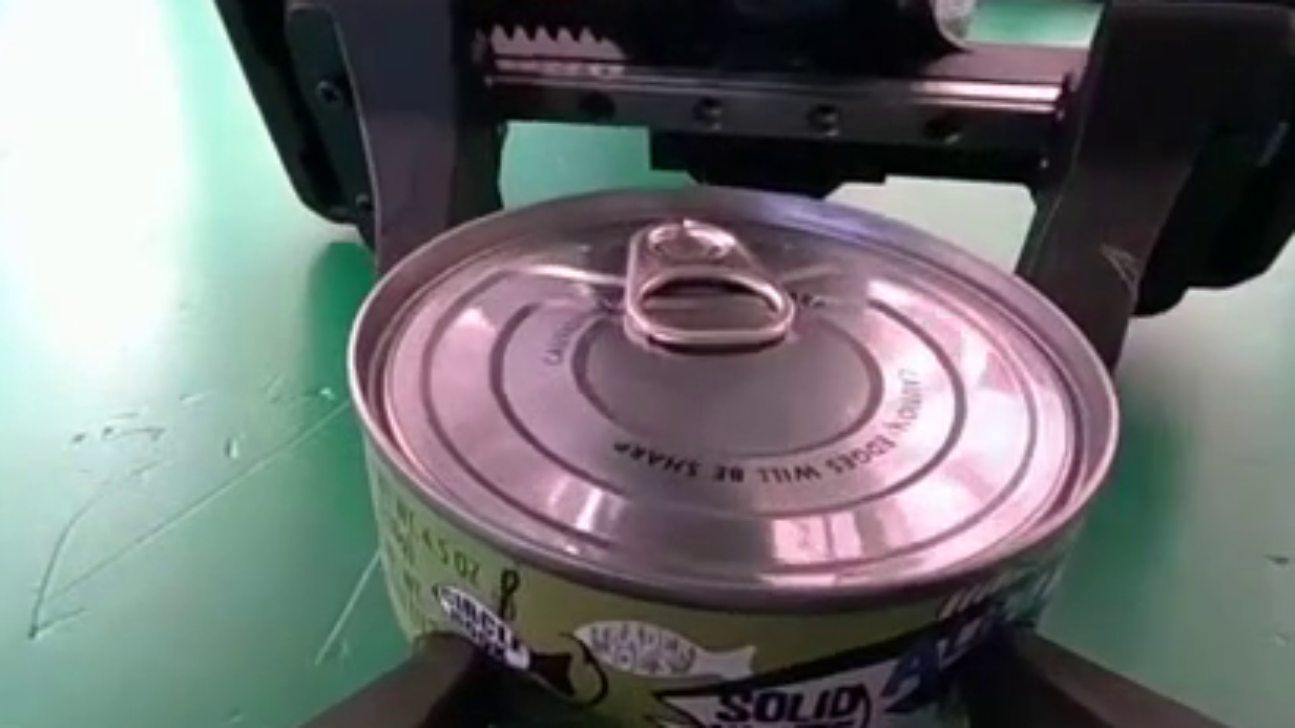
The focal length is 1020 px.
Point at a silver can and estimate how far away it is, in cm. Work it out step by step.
Location: (742, 417)
Edge pixels: (364, 315), (1017, 622)
Apparent size = √((1017 - 364)² + (622 - 315)²) = 722 px
Real size ≈ 7.4 cm
Depth = focal length × real size / apparent size = 1020 × 7.4 / 722 = 10.5 cm
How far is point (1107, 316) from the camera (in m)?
0.148
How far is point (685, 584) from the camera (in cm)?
8.6
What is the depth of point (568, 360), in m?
0.109
